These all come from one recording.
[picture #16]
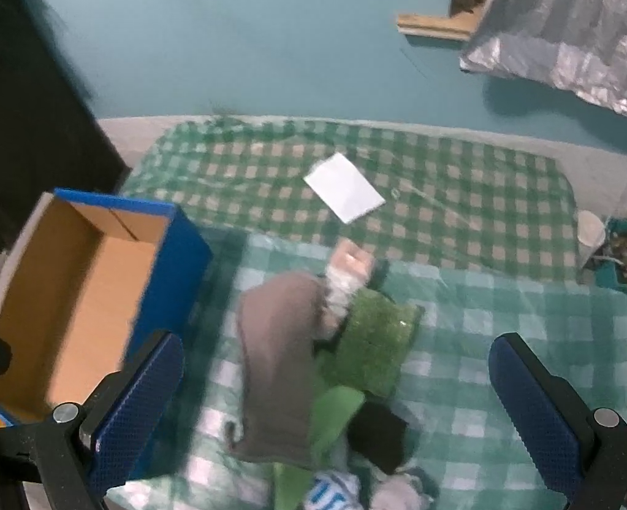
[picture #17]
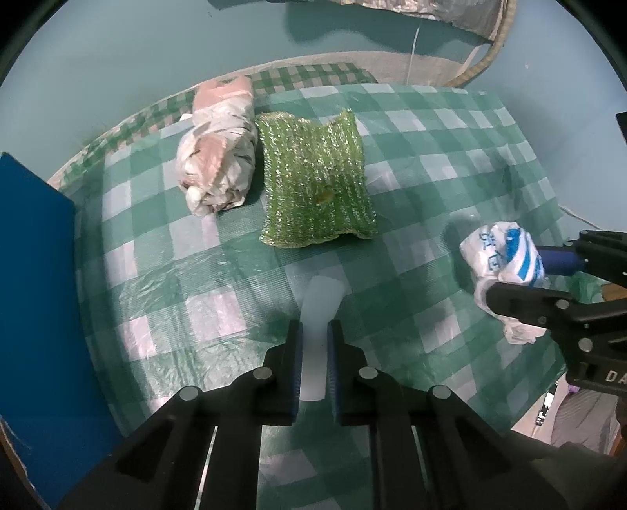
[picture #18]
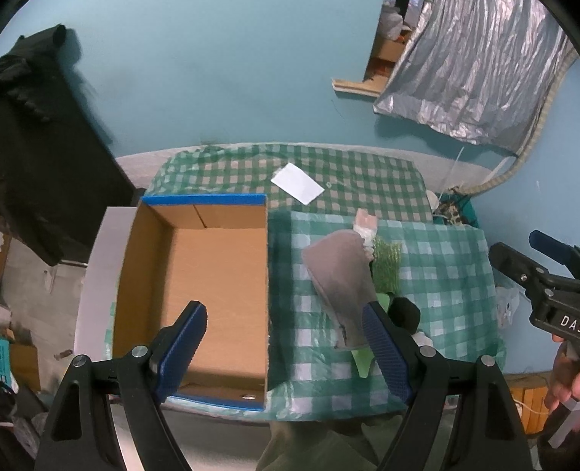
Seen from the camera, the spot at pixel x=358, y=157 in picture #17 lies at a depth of 162 mm.
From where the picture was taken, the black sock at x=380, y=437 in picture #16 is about 322 mm away.
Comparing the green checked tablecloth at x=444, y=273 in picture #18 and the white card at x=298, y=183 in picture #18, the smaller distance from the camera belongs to the green checked tablecloth.
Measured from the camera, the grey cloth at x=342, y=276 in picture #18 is 369 mm away.
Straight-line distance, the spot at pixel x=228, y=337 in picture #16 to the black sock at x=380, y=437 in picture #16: 209 mm.
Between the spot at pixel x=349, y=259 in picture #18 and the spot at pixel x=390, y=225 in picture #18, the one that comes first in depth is the spot at pixel x=349, y=259 in picture #18.
